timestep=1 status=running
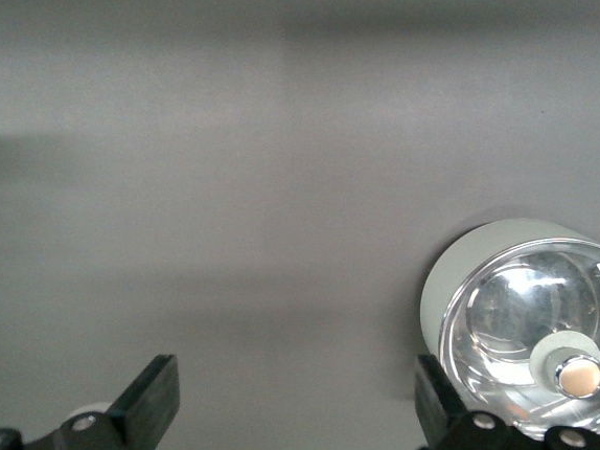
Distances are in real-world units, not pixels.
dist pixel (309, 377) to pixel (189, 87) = 450 mm
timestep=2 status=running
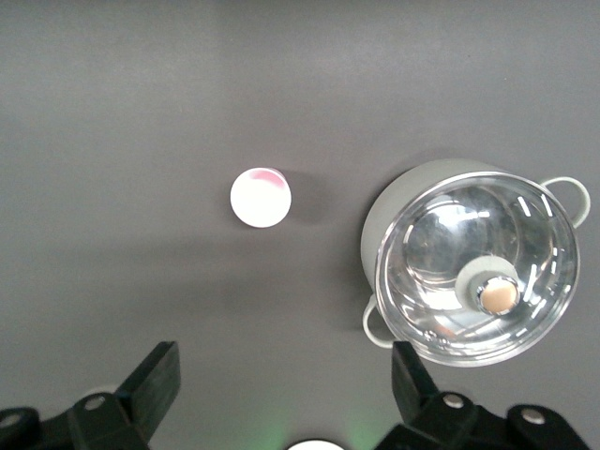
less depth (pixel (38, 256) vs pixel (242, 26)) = Pixel (242, 26)
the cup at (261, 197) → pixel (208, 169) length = 120 mm
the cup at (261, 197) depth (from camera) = 464 mm
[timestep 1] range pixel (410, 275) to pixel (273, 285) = 197 mm
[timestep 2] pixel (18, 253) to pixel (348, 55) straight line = 588 mm
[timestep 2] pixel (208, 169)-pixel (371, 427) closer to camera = Pixel (208, 169)
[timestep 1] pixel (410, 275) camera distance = 563 mm
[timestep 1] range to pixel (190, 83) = 557 mm
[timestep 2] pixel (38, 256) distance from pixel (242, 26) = 473 mm
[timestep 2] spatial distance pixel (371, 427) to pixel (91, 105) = 700 mm
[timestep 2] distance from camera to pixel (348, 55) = 491 mm
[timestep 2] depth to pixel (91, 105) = 512 mm
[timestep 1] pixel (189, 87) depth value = 558 mm
